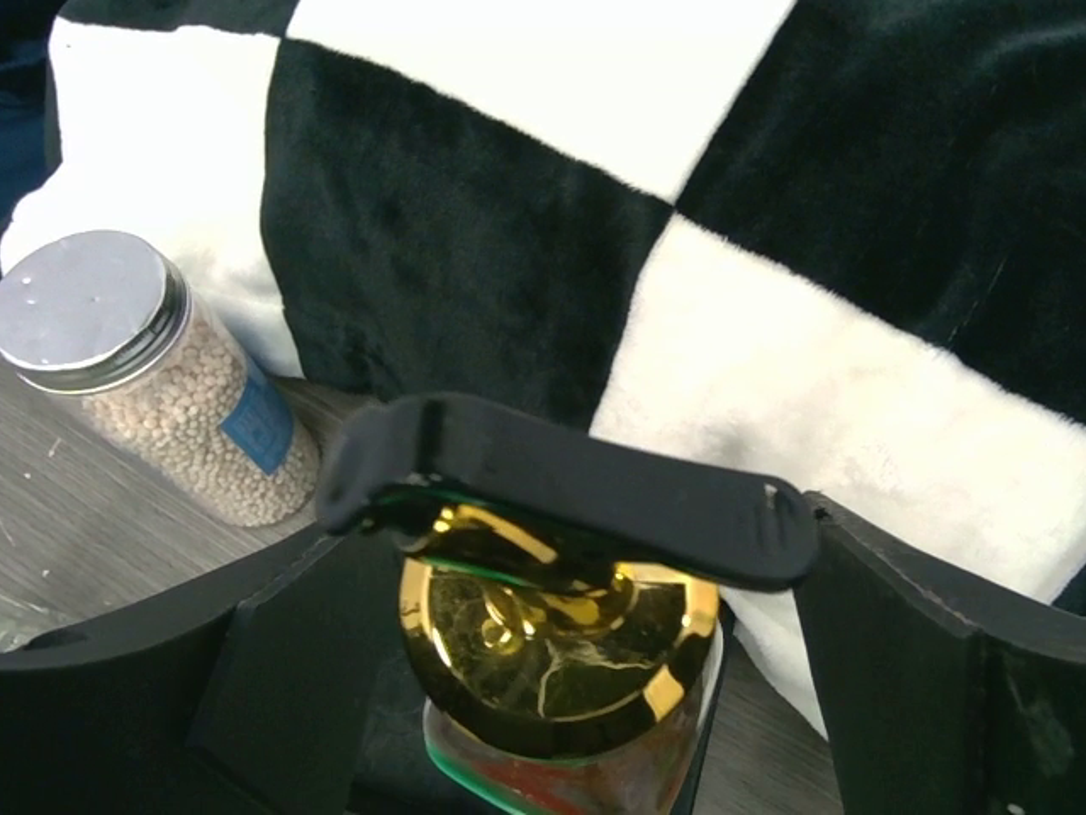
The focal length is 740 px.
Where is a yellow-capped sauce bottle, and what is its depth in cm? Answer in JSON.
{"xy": [570, 539], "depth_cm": 9.1}
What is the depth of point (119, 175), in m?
0.299
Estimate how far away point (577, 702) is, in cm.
11.6
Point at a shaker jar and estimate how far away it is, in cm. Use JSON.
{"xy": [102, 326], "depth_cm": 23.0}
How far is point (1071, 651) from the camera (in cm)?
6.8
